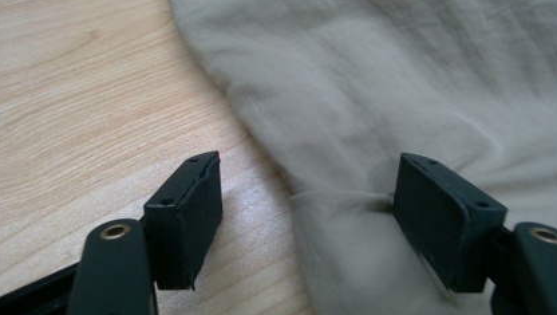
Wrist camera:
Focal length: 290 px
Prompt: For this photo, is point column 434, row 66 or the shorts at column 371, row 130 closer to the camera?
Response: the shorts at column 371, row 130

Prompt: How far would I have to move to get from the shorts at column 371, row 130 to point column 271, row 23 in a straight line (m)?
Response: 0.073m

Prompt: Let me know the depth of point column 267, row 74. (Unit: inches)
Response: 4.7in

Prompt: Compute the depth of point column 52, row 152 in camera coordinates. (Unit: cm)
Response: 11.7cm

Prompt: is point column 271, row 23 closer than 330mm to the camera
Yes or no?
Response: yes

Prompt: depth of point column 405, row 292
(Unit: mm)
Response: 79mm

